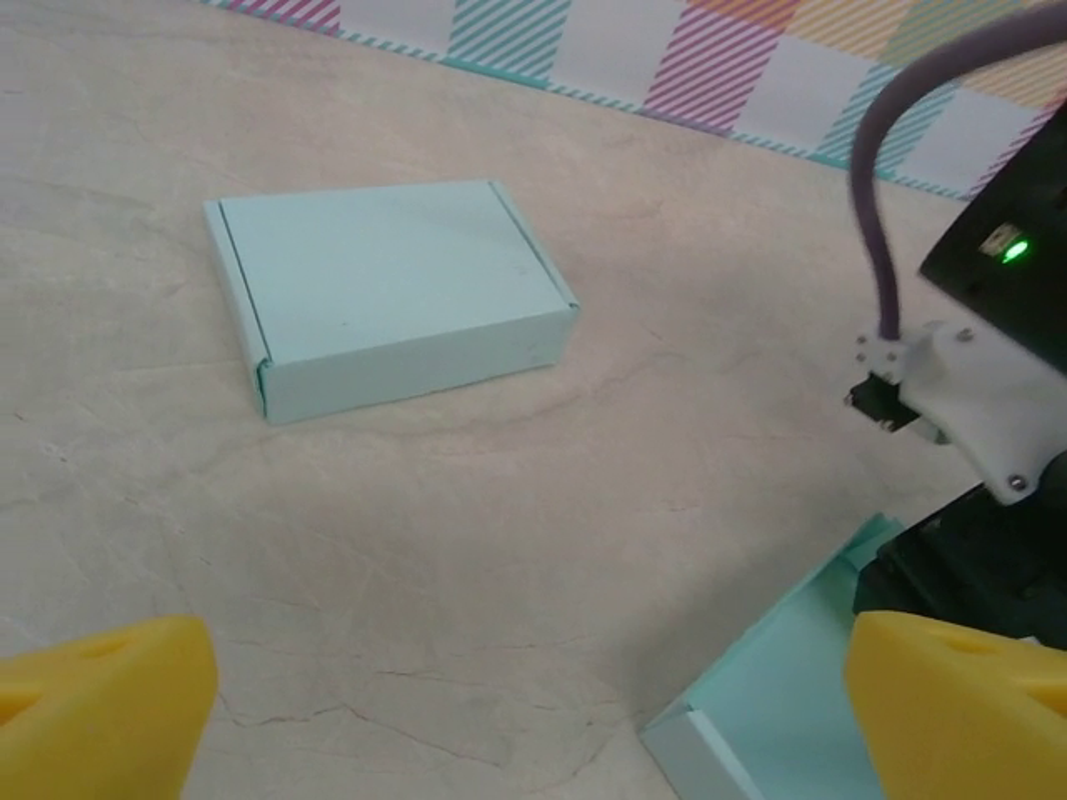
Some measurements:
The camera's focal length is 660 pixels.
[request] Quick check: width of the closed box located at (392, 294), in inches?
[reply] roughly 5.9 in
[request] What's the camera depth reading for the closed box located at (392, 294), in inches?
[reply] Around 11.7 in.
